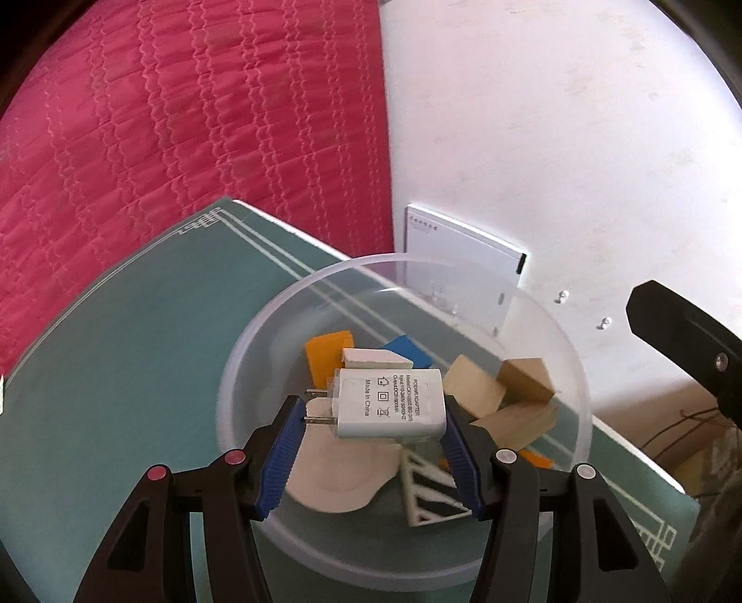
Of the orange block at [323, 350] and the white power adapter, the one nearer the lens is the white power adapter.
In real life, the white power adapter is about 4.4 centimetres long.
